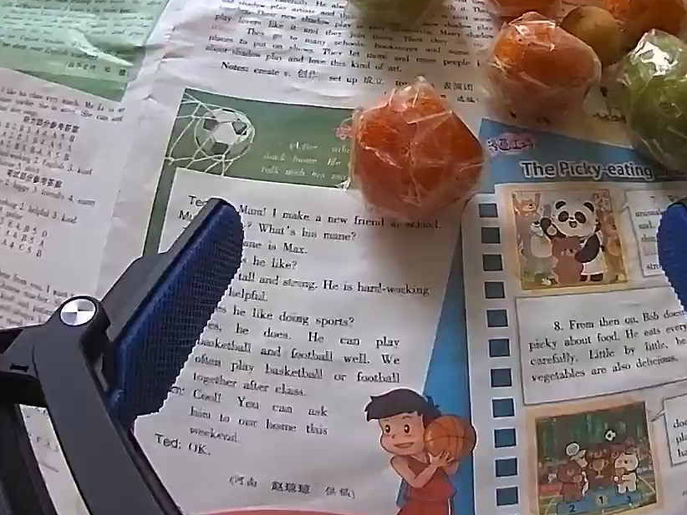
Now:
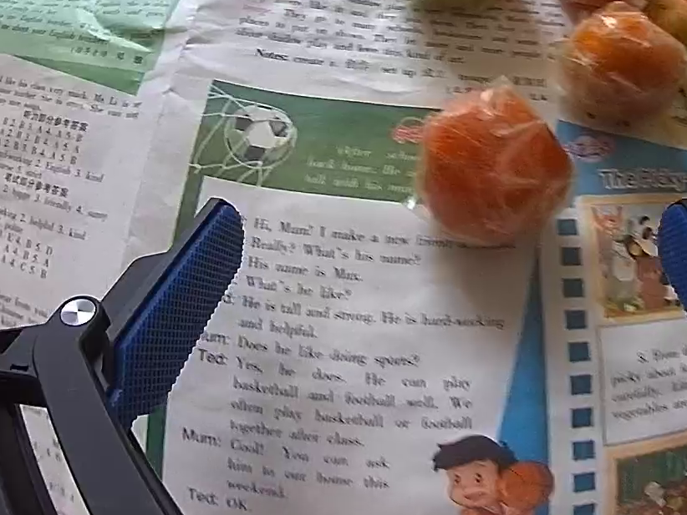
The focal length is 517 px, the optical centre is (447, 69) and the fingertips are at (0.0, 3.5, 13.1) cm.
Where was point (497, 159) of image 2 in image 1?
[410, 143]
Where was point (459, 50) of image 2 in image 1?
[396, 60]
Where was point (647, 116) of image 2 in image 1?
[564, 113]
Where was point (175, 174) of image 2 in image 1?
[152, 166]
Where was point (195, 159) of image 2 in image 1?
[169, 153]
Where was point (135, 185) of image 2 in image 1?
[119, 176]
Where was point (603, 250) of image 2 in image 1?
[521, 231]
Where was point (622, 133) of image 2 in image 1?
[542, 130]
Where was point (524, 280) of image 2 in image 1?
[448, 254]
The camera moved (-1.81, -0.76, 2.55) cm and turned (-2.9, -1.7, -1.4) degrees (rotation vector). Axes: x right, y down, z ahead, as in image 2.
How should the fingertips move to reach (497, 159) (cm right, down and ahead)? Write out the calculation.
Same point in image 1: (410, 143)
Lens distortion: small
Corrected for the turn = (410, 143) rotated by (2.9, 1.7, 1.4) degrees = (424, 116)
Disparity in x = 424 - 497 = -73 px
Pixels from centre = 424 - 447 = -23 px
Depth = (focal length * move right - pixels from centre * move ahead) / disparity = (517 * (-1.81) - (-23) * 2.55) / (-73) = (-935.77 - (-58.65)) / (-73) = -877.12 / (-73) = 12.0 cm
Right of the camera = (x - centre x) * depth / focal length = (497 - 447) * 12.0 / 517 = 1.2 cm
Down from the camera = (y - centre y) * depth / focal length = (159 - 69) * 12.0 / 517 = 2.1 cm
Offset = (right, down, depth) - fingertips = (1.2, 2.1, 12.0) - (0.0, 3.5, 13.1) = (1.2, -1.4, -1.1) cm
Is that point where the fingertips would close? maybe
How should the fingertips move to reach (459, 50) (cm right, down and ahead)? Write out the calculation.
Same point in image 1: (396, 60)
Lens distortion: small
Corrected for the turn = (396, 60) rotated by (2.9, 1.7, 1.4) degrees = (412, 33)
Disparity in x = 412 - 459 = -47 px
Pixels from centre = 412 - 447 = -35 px
Depth = (focal length * move right - pixels from centre * move ahead) / disparity = (517 * (-1.81) - (-35) * 2.55) / (-47) = (-935.77 - (-89.25)) / (-47) = -846.52 / (-47) = 18.0 cm
Right of the camera = (x - centre x) * depth / focal length = (459 - 447) * 18.0 / 517 = 0.4 cm
Down from the camera = (y - centre y) * depth / focal length = (50 - 69) * 18.0 / 517 = -0.7 cm
Offset = (right, down, depth) - fingertips = (0.4, -0.7, 18.0) - (0.0, 3.5, 13.1) = (0.4, -4.2, 4.9) cm
Is that point where the fingertips would close? no
